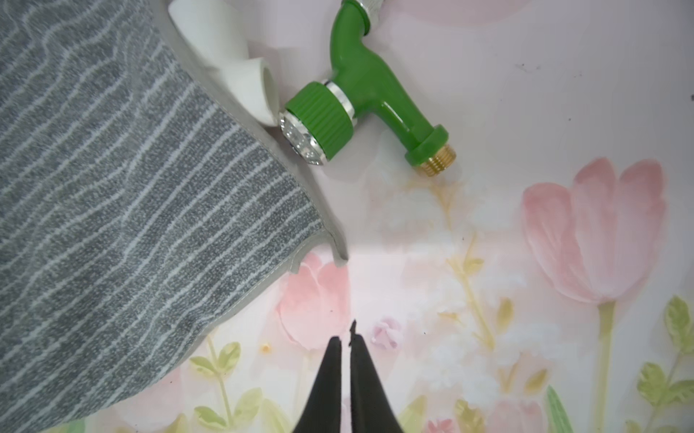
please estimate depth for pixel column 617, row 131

around 16.8 cm

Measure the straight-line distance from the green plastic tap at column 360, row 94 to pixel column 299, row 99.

around 3.5 cm

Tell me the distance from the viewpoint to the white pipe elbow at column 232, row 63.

around 12.6 cm

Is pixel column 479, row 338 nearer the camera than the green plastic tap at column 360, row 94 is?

no

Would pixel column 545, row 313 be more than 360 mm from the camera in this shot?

no

